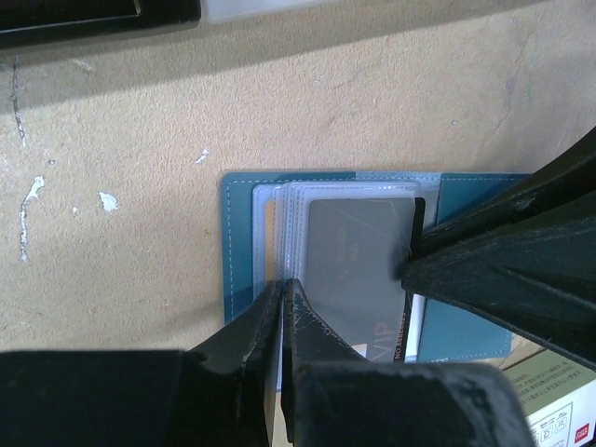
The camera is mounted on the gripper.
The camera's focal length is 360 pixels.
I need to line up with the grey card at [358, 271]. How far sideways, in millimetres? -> right: 33 millimetres
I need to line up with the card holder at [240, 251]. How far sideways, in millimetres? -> left: 17 millimetres
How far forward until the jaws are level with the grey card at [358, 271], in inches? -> 0.4 inches
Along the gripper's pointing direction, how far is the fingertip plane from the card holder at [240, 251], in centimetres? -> 1.1 centimetres
